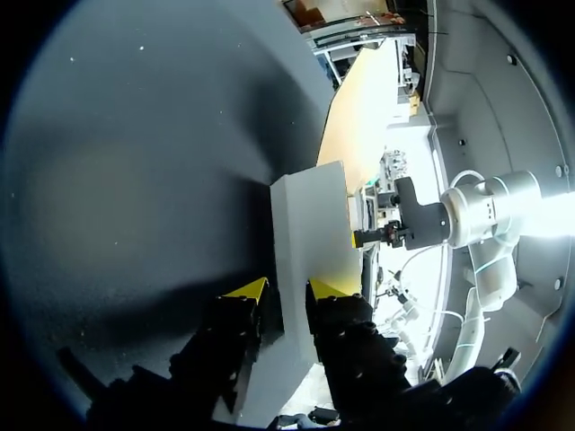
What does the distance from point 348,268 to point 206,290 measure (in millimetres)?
84

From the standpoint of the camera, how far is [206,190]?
0.318 feet

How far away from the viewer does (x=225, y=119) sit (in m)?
0.111

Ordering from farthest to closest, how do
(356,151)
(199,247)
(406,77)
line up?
(406,77) > (356,151) > (199,247)

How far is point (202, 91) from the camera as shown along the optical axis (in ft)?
0.304

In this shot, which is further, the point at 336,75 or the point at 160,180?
the point at 336,75

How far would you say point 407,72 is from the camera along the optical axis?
2238 mm

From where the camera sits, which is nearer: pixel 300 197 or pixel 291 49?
pixel 300 197

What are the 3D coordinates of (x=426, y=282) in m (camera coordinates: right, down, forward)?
(3.520, 1.840, 3.683)

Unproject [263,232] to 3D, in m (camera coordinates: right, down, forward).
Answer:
(-0.019, 0.016, 0.142)

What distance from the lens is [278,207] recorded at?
14.4 cm

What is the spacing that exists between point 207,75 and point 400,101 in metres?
4.446

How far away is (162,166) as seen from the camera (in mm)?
73

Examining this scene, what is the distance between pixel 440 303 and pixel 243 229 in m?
5.610

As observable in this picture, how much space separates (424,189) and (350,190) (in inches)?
203.30

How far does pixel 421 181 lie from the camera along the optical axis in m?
4.103

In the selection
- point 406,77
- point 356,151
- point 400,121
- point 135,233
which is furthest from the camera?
point 400,121

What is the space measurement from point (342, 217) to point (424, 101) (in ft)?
18.675

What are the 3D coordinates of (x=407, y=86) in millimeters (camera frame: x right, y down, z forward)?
(2431, -2557, 2708)

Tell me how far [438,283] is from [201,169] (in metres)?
5.546

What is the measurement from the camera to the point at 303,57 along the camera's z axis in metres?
0.290

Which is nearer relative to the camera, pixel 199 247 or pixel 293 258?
pixel 199 247

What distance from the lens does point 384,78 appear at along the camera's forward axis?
13.5 cm
